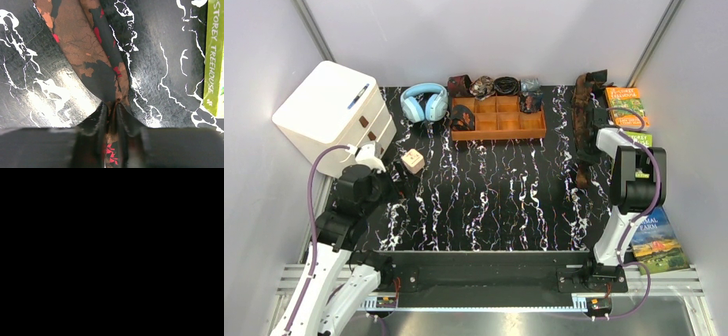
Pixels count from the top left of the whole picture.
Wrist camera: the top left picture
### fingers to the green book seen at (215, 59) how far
4.1 inches

